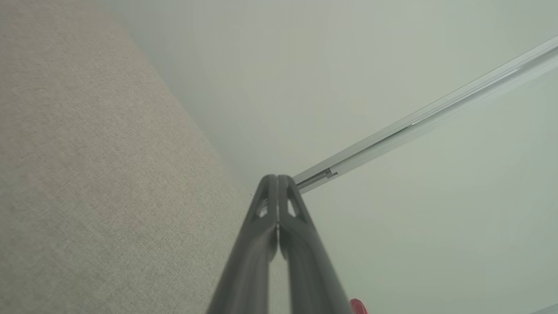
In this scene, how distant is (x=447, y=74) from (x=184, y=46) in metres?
0.631

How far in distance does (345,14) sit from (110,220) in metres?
0.597

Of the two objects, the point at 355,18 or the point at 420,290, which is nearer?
the point at 355,18

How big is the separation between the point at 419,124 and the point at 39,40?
744 millimetres

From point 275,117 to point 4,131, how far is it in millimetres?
564

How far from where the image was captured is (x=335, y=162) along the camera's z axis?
75.2 centimetres

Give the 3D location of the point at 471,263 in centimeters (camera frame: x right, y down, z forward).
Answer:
(62.3, 34.4, 84.6)

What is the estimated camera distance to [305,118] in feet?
2.273

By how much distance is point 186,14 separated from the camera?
59.3 cm

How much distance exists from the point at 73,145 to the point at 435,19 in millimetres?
680

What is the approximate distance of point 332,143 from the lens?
0.721 metres

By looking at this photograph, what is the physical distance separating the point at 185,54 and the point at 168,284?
56.4 cm

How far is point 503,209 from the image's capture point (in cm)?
75.8

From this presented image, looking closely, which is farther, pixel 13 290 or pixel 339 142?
pixel 339 142

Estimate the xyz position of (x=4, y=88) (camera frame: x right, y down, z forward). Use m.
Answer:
(-0.191, -0.047, 0.174)

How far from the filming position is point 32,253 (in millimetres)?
145

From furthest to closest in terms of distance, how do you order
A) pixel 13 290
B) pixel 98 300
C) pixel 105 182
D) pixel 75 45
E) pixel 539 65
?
pixel 539 65
pixel 75 45
pixel 105 182
pixel 98 300
pixel 13 290

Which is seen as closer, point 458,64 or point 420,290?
point 458,64

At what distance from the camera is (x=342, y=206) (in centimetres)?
80.7

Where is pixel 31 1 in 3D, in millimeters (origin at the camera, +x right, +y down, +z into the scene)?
(-240, -151, 238)

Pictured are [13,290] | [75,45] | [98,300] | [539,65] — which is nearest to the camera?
[13,290]

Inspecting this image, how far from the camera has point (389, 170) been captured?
0.749m

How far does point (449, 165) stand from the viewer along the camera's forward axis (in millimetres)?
724
